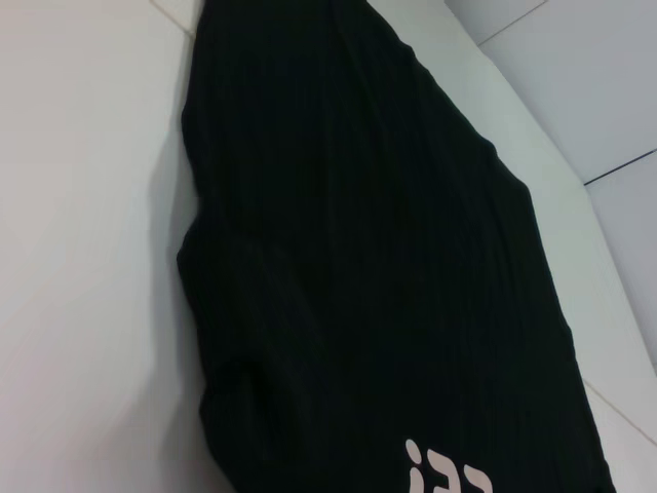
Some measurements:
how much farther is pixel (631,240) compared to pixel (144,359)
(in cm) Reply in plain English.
About 90.0 cm further away.
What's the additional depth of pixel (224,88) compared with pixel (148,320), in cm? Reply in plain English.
I'd say 10.5 cm.
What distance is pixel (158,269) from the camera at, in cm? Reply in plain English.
Depth: 25.3 cm.
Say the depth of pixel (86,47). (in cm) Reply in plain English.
27.6 cm.
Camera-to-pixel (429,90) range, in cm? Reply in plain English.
64.3 cm.
